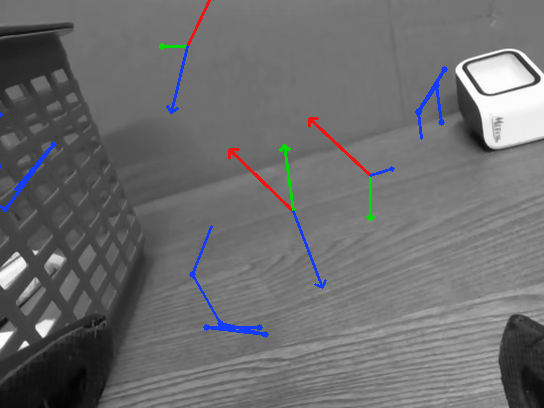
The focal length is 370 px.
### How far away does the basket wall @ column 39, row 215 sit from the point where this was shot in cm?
Approx. 28.6 cm.

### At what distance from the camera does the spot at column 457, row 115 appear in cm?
Approx. 56.5 cm.

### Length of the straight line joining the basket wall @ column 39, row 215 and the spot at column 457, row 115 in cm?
Approx. 56.6 cm.

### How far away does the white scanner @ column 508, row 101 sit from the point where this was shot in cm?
Approx. 41.7 cm.

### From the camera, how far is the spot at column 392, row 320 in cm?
Approx. 28.7 cm.

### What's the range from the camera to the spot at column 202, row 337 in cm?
Approx. 34.5 cm.

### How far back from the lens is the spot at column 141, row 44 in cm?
Approx. 56.8 cm.

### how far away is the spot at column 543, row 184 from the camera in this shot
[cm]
Approx. 36.0 cm.

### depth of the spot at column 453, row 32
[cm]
Approx. 52.7 cm.

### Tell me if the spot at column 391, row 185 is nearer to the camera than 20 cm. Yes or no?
No.

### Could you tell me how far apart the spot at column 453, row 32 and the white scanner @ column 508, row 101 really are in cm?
Approx. 17.3 cm.

